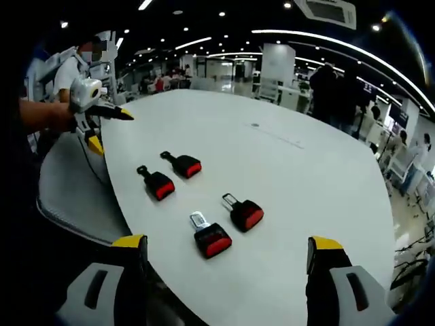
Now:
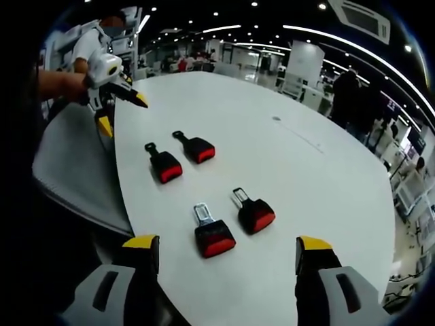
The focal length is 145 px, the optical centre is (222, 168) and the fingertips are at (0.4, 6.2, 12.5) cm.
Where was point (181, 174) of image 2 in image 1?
[174, 189]
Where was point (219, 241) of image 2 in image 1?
[217, 241]
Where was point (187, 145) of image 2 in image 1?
[176, 163]
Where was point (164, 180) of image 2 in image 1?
[159, 198]
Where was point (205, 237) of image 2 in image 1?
[204, 240]
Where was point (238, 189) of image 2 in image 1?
[226, 195]
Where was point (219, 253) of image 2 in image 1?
[218, 252]
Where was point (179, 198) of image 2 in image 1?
[175, 211]
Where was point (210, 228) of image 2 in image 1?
[208, 232]
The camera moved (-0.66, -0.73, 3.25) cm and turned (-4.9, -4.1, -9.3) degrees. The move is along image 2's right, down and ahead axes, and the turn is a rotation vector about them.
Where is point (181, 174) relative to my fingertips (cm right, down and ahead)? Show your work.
Match in image 1: (174, 189)
Lens distortion: small
With the camera's turn undone = (174, 189) rotated by (4.9, 4.1, 9.3) degrees = (184, 169)
Shift in y = 169 - 174 = -5 px, too small to triangulate
Depth ≈ 29.1 cm
Right of the camera ≈ -8.4 cm
Down from the camera ≈ 1.2 cm
Offset = (right, down, depth) - fingertips = (-8.4, 1.2, 29.1) - (0.4, 6.2, 12.5) = (-8.8, -5.0, 16.6) cm
Would the fingertips close on that exact spot? no
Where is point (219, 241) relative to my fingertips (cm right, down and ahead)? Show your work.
Match in image 1: (217, 241)
Lens distortion: small
With the camera's turn undone = (217, 241) rotated by (4.9, 4.1, 9.3) degrees = (217, 225)
Shift in y = 225 - 241 = -16 px
Pixels from centre = 225 - 168 = 57 px
Depth = (focal length × move down - pixels from centre × move ahead) / shift = (145 × (-0.73) - 57 × 3.25) / (-16) = (-105.85 - 185.25) / (-16) = -291.1 / (-16) = 18.2 cm
Right of the camera ≈ -0.4 cm
Down from the camera ≈ 10.1 cm
Offset = (right, down, depth) - fingertips = (-0.4, 10.1, 18.2) - (0.4, 6.2, 12.5) = (-0.8, 3.9, 5.7) cm
Would the fingertips close on that exact spot? no
